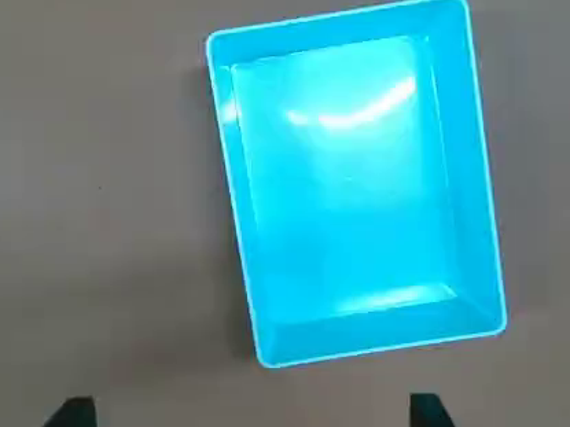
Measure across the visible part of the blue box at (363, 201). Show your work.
Physical size ≈ 32.7 cm
Edges: (335, 14), (386, 349)
Apparent size = √((386 - 335)² + (349 - 14)²) = 339 px
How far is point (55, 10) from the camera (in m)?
0.585
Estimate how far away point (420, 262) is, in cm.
60.4
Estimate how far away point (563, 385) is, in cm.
61.4
